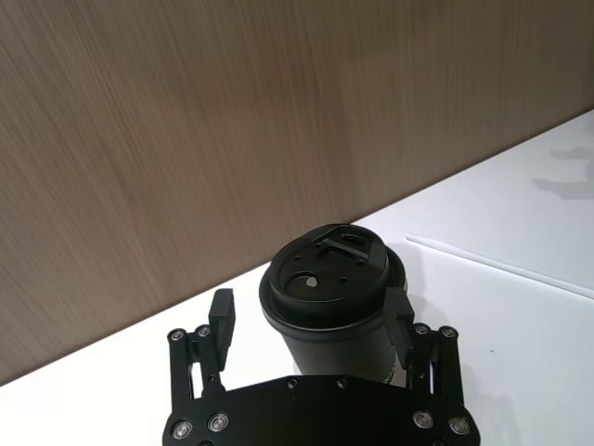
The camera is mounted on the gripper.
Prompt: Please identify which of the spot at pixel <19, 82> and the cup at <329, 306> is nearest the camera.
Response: The cup at <329, 306>

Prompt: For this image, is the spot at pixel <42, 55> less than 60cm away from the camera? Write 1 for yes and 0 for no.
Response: 1

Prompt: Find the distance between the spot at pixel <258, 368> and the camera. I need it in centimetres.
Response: ~30.9cm

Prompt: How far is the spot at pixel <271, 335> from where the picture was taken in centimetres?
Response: ~33.6cm

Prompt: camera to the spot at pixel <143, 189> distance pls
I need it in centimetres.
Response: ~33.4cm

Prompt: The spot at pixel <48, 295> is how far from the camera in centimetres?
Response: ~33.2cm

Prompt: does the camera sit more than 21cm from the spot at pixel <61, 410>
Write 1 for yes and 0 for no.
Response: 1

